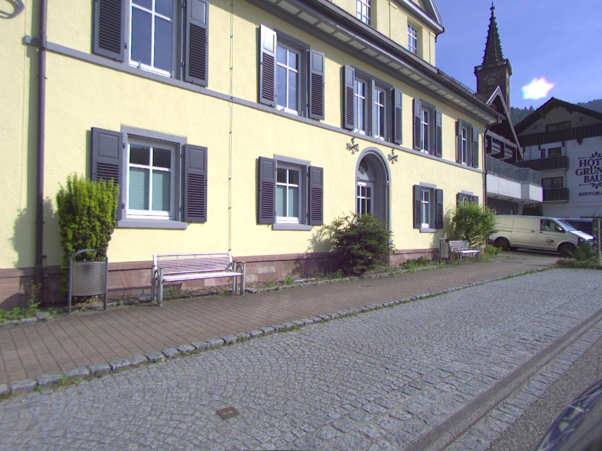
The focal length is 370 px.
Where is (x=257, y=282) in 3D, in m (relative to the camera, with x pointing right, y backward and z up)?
(-1.03, -8.85, -1.31)

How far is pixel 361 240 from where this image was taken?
1004 centimetres

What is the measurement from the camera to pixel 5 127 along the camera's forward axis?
5520 millimetres

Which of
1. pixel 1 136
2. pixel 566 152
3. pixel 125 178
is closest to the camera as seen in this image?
pixel 1 136

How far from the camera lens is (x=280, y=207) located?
32.1 feet

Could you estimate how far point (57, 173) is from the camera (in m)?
6.01

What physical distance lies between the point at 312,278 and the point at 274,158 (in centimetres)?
306

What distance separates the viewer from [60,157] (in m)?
6.04

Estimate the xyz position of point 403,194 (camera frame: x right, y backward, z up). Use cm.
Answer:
(369, -1366, 106)

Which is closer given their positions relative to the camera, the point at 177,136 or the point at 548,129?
the point at 177,136

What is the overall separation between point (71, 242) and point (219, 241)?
3.07m

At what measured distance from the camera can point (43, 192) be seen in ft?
18.9

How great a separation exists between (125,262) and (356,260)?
5.80m

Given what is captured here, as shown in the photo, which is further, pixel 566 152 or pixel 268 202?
pixel 566 152

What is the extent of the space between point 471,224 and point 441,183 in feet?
7.00

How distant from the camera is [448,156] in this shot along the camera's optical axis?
16.1 m

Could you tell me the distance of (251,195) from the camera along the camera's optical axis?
8.85 metres

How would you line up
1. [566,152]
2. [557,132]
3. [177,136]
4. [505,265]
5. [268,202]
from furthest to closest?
1. [557,132]
2. [566,152]
3. [505,265]
4. [268,202]
5. [177,136]

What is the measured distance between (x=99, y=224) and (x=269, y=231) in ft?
13.8

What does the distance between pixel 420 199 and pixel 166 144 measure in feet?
32.2

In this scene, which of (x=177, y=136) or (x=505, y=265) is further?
(x=505, y=265)

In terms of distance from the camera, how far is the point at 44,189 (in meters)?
5.87

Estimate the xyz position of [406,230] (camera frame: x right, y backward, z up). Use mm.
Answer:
(3771, -13687, -178)
